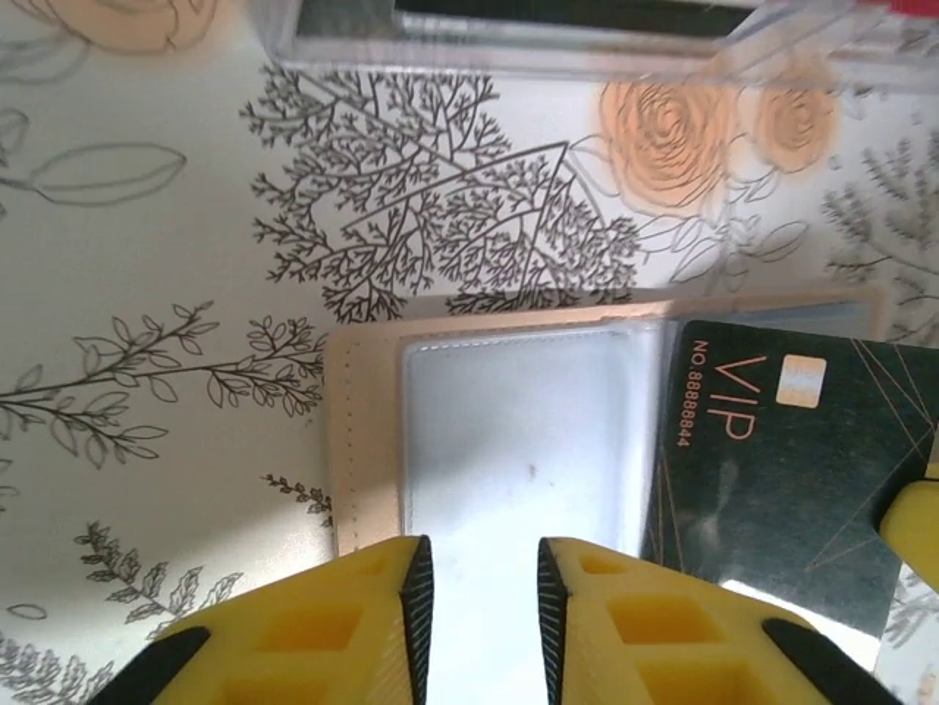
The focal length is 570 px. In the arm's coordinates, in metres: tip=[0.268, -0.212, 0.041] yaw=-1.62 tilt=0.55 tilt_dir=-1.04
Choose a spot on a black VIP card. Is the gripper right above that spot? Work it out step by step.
Black VIP card: pixel (794, 434)
Spot straight below the gripper: (430, 508)
Gap right in the picture ≈ 0.078 m
Gap up in the picture ≈ 0.010 m
Picture right, in the arm's axes = (cos(yaw), sin(yaw)) = (cos(-1.62), sin(-1.62)) = (-0.049, -0.999)
Picture up, in the arm's axes = (-sin(yaw), cos(yaw)) = (0.999, -0.049)
Move = gap right · picture right + gap up · picture up = 0.078 · (-0.049, -0.999) + 0.010 · (0.999, -0.049) = (0.006, -0.078) m
New position = tip + move = (0.268, -0.212) + (0.006, -0.078) = (0.274, -0.290) m
Distance to move = √(0.006² + (-0.078)²) = 0.078 m
Lined up (within 0.02 m)? 0.078 ≥ 0.02, so no
